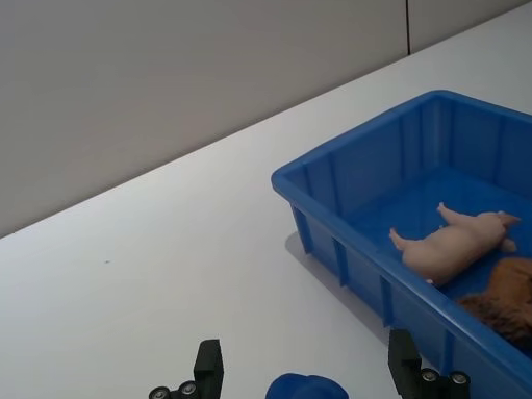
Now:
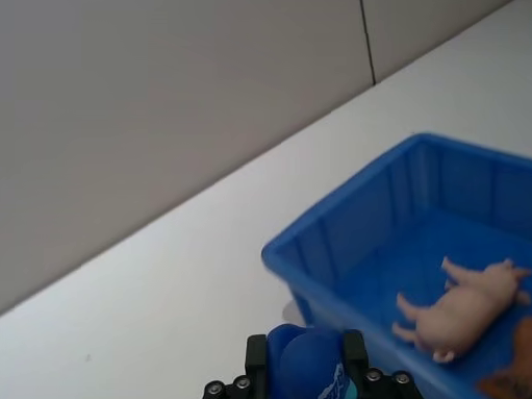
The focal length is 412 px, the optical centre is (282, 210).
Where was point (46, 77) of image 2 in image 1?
[97, 6]
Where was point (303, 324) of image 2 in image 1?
[303, 255]
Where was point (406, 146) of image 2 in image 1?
[422, 100]
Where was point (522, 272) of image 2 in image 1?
[510, 219]
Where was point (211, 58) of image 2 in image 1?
[251, 8]
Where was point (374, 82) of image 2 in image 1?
[408, 53]
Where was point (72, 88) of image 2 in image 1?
[119, 19]
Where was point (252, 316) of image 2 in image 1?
[258, 241]
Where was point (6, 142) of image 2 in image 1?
[56, 62]
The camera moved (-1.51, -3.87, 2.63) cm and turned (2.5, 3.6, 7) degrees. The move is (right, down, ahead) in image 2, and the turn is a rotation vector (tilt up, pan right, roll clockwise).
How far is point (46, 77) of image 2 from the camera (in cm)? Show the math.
Match in image 1: (97, 6)
Lens distortion: small
Corrected for the turn = (97, 6) rotated by (-2.5, -3.6, -7) degrees = (46, 47)
Shift in y = 47 − 77 = -30 px
Pixels from centre = 47 − 210 = -163 px
Depth = (focal length × move down − pixels from centre × move ahead) ÷ shift = (412 × (-3.87) − (-163) × 2.63) ÷ (-30) = (-1594.44 − (-428.69)) ÷ (-30) = -1165.75 ÷ (-30) = 38.9 cm
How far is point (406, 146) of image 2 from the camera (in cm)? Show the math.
Match in image 1: (422, 100)
Lens distortion: small
Corrected for the turn = (422, 100) rotated by (-2.5, -3.6, -7) degrees = (380, 107)
Shift in y = 107 − 146 = -39 px
Pixels from centre = 107 − 210 = -103 px
Depth = (focal length × move down − pixels from centre × move ahead) ÷ shift = (412 × (-3.87) − (-103) × 2.63) ÷ (-39) = (-1594.44 − (-270.89)) ÷ (-39) = -1323.55 ÷ (-39) = 33.9 cm
